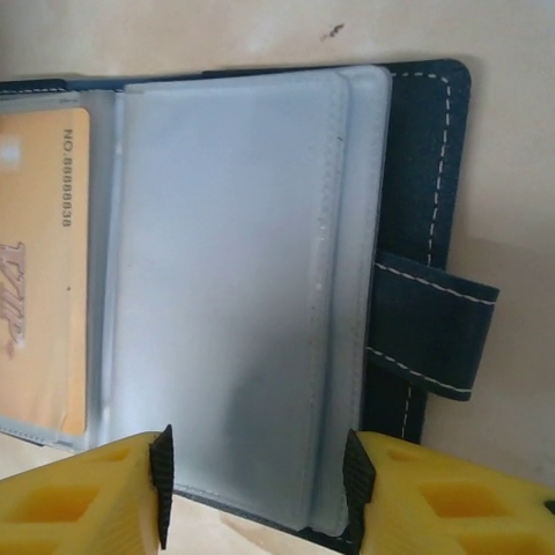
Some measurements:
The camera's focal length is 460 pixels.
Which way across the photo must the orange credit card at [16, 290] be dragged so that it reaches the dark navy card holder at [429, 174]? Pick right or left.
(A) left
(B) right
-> (B)
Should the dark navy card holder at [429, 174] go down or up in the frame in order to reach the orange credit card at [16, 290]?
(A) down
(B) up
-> (A)
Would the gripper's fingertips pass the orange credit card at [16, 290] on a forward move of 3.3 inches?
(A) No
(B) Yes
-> (B)
